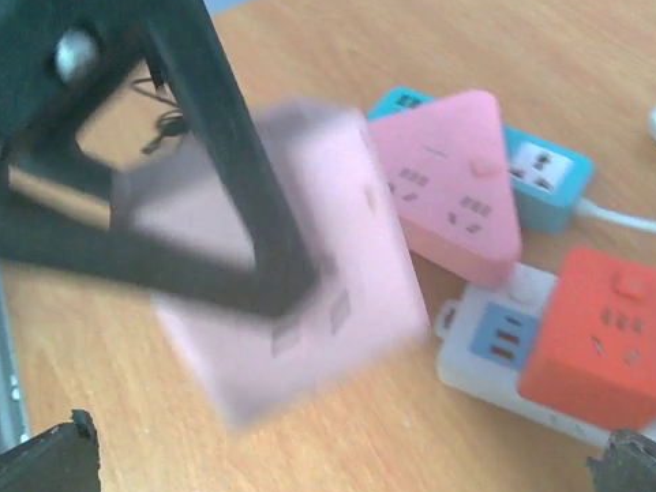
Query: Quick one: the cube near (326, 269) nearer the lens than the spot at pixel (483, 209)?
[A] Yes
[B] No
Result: A
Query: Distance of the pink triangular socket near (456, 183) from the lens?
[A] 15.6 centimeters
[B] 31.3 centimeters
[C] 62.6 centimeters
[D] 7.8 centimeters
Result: B
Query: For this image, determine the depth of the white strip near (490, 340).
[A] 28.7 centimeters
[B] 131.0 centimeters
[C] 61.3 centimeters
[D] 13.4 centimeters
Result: A
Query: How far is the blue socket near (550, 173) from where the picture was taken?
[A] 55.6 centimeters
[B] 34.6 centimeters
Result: B
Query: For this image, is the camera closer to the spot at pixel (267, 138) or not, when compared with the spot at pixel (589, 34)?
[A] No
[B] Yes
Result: B
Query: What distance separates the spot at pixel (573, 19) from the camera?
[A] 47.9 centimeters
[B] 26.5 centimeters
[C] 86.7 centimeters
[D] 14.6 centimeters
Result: A
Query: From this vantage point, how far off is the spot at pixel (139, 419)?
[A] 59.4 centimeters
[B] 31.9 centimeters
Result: B
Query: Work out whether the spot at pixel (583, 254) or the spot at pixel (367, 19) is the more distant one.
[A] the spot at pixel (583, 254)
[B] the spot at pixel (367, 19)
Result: B
